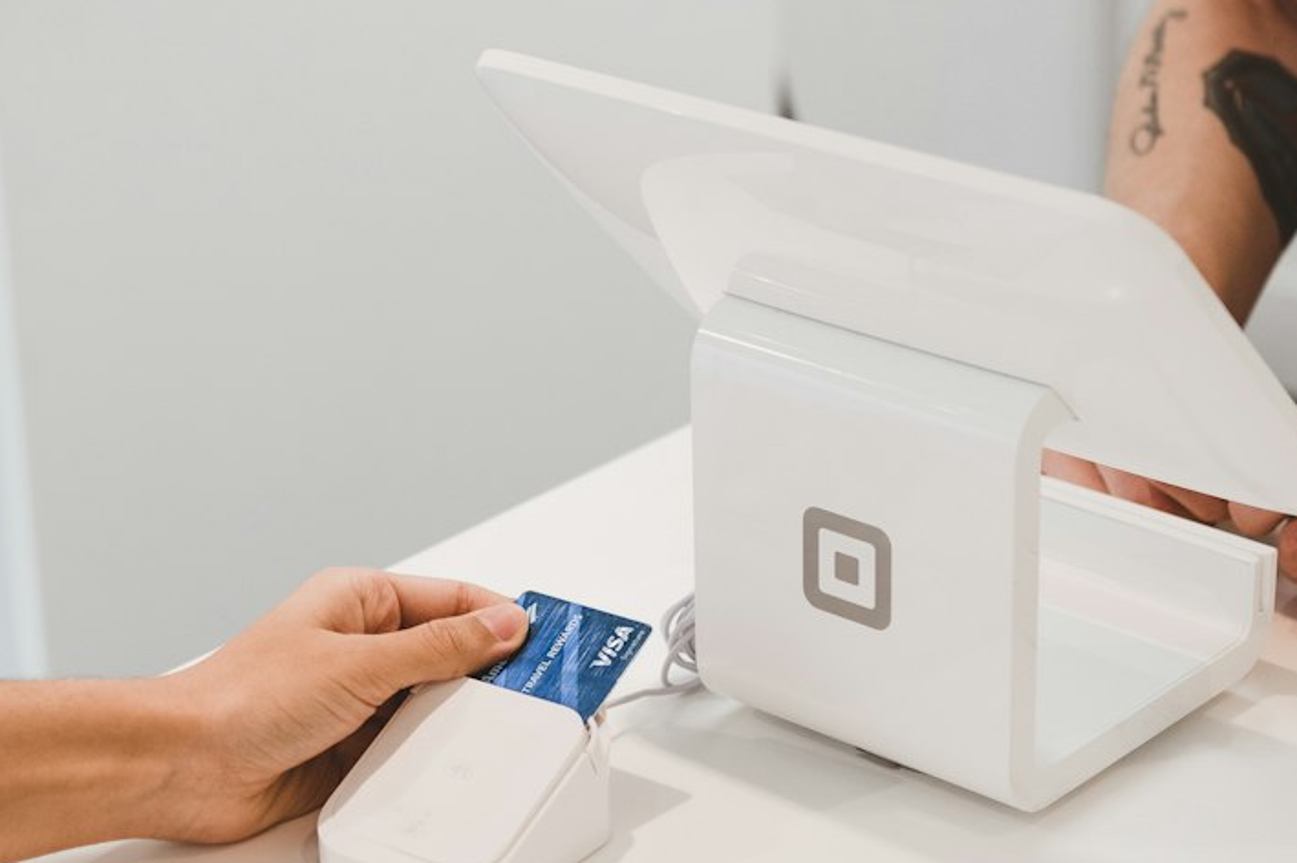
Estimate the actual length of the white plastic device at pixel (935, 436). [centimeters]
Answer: 29.9 centimeters.
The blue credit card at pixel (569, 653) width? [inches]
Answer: 2.2 inches.
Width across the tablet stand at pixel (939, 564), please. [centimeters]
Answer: 12.8 centimeters.
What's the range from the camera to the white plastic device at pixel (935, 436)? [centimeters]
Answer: 124.6 centimeters.
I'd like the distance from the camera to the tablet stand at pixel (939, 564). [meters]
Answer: 1.262 meters.
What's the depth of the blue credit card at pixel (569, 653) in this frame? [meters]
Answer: 1.309 meters.
